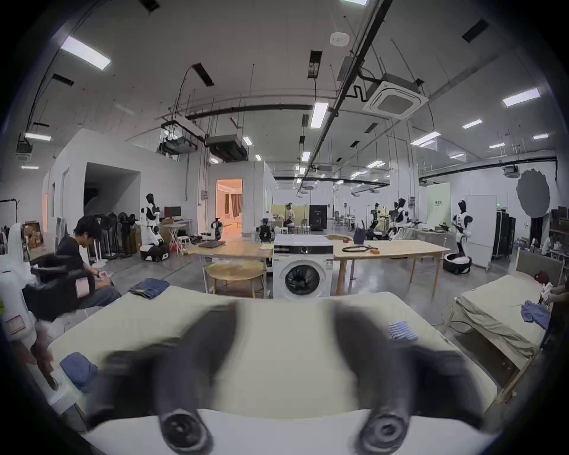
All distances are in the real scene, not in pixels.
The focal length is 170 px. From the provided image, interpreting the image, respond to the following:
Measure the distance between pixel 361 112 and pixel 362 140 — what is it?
2.88 metres

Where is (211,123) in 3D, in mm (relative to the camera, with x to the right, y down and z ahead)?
(-2904, -4150, 5486)

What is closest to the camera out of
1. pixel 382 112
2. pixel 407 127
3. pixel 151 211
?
pixel 382 112

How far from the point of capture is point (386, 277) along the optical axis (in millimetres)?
2703

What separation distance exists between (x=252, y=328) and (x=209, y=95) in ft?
22.20

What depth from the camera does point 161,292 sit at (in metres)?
0.96

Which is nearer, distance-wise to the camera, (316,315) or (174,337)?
(174,337)

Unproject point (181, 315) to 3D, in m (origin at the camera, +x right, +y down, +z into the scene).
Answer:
(-0.603, 0.513, 0.783)

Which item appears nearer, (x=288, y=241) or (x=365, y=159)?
(x=288, y=241)

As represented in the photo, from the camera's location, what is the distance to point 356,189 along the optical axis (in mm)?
8101

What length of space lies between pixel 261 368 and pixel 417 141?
600.0 cm

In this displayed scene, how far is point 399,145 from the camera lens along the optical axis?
5.24 metres

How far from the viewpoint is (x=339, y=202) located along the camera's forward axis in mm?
8247

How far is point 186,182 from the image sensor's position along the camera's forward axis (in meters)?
5.62

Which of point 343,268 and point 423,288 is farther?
point 423,288

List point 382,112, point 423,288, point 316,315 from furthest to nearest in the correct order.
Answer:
point 382,112
point 423,288
point 316,315

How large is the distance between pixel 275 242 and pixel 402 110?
3510mm

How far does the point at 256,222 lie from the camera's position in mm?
6472

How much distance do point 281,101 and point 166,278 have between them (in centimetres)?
628.6

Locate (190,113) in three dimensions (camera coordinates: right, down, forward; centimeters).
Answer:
(-359.5, -439.5, 481.2)

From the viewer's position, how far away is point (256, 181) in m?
6.32

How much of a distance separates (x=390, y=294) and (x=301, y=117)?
751.1cm

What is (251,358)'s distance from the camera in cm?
56.6
